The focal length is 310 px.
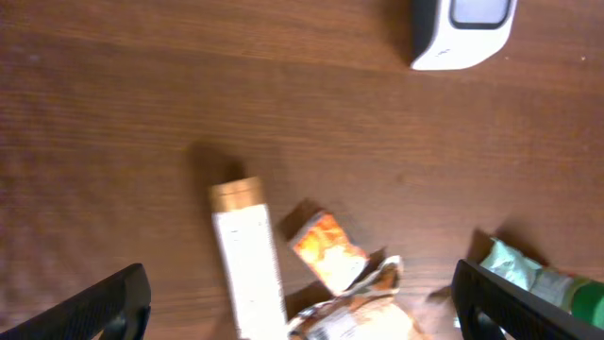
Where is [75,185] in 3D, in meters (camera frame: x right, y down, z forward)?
(-0.216, 0.014, 0.287)

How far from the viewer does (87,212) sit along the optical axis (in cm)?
29.0

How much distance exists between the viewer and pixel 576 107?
1.400 feet

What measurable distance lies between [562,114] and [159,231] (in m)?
0.537

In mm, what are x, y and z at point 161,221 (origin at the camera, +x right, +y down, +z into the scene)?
(-141, 51, 306)

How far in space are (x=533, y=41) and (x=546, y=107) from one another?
0.298 ft

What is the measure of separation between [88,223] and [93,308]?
0.272 metres

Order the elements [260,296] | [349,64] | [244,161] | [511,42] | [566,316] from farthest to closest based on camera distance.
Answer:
[511,42]
[349,64]
[244,161]
[260,296]
[566,316]

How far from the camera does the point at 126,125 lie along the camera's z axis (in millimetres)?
297

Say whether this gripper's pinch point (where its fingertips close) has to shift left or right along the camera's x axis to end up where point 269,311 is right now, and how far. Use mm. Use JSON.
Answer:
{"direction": "left", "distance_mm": 31}

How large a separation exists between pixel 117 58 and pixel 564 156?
0.568m

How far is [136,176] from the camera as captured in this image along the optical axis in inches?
11.79

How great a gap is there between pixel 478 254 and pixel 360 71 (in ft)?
0.910

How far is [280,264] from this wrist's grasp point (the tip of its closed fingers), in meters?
0.249

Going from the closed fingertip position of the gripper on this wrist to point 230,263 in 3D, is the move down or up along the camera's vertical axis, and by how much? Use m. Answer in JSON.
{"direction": "down", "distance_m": 0.053}

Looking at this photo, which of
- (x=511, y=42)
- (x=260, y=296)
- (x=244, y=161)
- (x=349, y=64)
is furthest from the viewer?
(x=511, y=42)

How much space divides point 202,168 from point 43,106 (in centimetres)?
15.2

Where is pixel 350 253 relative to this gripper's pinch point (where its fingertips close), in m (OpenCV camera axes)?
(0.051, 0.054, 0.227)

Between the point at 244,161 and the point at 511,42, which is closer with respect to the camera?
the point at 244,161

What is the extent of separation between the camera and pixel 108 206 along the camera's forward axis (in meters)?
0.294

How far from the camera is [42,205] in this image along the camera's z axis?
0.924 feet

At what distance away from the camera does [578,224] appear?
1.415ft

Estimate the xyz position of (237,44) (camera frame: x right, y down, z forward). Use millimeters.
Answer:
(-69, -132, 320)

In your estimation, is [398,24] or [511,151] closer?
[398,24]

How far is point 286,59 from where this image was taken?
33.2 centimetres

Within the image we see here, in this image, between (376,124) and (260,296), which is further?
(376,124)

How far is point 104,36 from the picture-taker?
0.291 m
